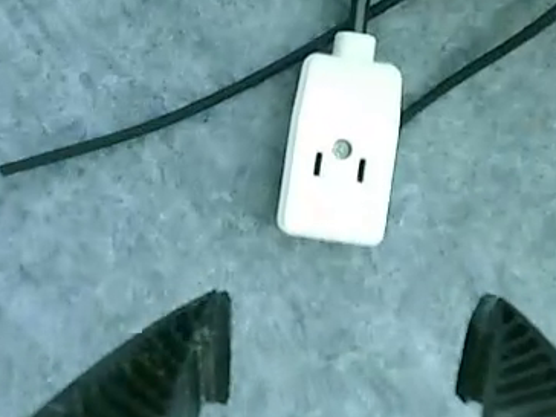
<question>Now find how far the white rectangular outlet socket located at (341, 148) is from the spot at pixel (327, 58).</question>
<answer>2.6 centimeters</answer>
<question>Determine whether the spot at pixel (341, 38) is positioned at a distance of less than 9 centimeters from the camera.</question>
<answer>no</answer>
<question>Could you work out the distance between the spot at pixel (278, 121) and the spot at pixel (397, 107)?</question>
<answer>3.8 centimeters</answer>
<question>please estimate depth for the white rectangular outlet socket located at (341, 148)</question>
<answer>19.4 centimeters</answer>
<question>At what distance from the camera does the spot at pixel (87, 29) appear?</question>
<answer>20.6 centimeters</answer>
